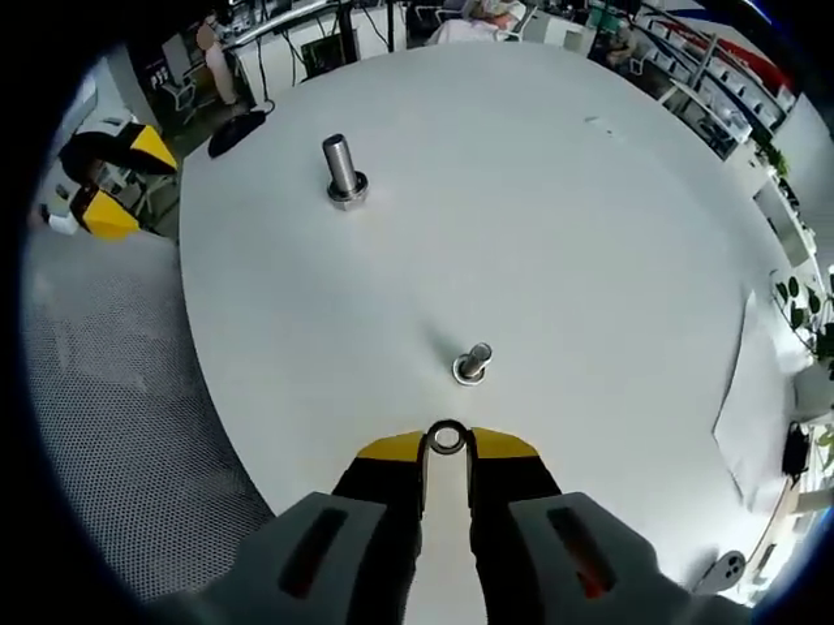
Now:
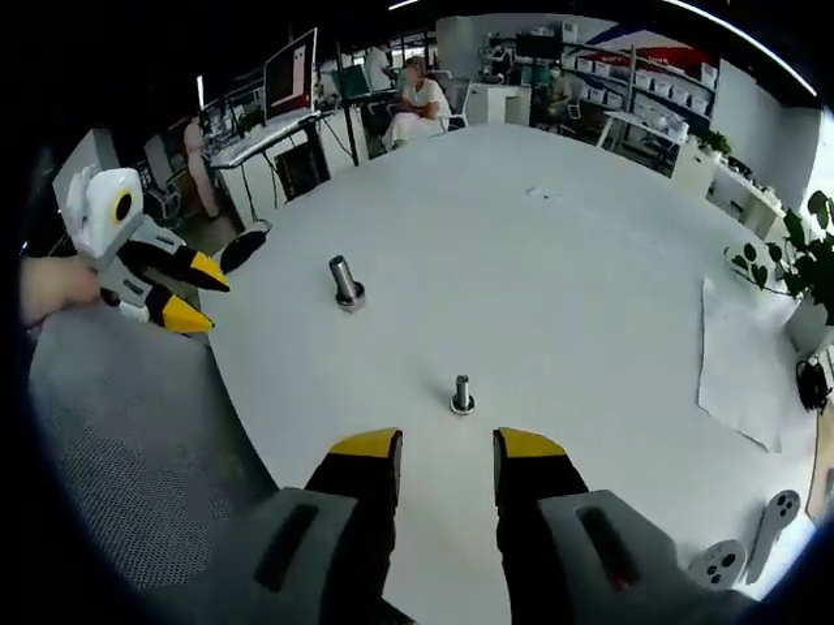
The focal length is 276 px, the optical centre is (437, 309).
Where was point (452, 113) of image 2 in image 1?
[507, 30]
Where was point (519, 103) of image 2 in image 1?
[580, 40]
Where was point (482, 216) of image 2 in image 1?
[533, 130]
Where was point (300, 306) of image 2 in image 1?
[285, 199]
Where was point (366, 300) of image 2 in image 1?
[368, 195]
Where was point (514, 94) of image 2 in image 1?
[576, 30]
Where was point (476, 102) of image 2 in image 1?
[534, 27]
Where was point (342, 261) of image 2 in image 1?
[341, 140]
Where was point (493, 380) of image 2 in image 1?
[515, 343]
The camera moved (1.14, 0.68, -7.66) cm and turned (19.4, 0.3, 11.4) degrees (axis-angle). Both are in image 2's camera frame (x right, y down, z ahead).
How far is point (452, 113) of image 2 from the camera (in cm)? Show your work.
Same point in image 1: (507, 30)
Lens distortion: too large to triangulate
Depth ≈ 201.6 cm
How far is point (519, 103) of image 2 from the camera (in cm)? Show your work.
Same point in image 1: (580, 40)
Lens distortion: too large to triangulate
Depth ≈ 301.2 cm
